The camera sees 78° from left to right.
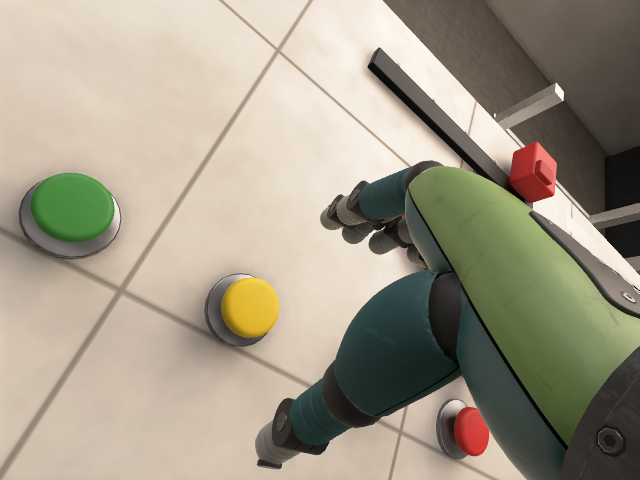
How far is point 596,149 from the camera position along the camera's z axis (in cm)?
321.0

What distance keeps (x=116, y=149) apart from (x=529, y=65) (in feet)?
10.876

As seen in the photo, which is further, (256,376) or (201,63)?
(201,63)

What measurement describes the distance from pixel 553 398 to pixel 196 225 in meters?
0.249

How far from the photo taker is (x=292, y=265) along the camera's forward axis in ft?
1.029

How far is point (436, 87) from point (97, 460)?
494mm

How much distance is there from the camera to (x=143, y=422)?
9.11 inches

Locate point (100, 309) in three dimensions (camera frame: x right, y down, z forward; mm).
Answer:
(-130, 41, 233)

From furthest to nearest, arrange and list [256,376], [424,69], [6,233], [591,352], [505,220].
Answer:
[424,69] → [256,376] → [6,233] → [505,220] → [591,352]

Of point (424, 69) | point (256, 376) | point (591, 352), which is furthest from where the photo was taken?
point (424, 69)

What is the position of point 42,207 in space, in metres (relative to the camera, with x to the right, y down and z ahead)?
(-0.147, -0.017, 0.209)

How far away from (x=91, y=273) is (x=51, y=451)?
0.095 metres

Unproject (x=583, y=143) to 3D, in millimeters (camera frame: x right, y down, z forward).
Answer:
(2063, -755, 3085)

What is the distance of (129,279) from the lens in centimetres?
24.6

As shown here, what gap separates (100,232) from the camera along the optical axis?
0.731 feet

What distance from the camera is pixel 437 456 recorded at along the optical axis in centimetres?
35.0

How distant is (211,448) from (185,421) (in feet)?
0.081

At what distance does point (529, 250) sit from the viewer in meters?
0.088

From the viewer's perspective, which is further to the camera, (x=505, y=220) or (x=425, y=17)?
(x=425, y=17)

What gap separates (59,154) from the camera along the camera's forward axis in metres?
0.241

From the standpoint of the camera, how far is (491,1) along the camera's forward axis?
8.802 ft

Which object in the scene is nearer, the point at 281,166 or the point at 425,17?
the point at 281,166

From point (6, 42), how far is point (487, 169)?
47.5 centimetres
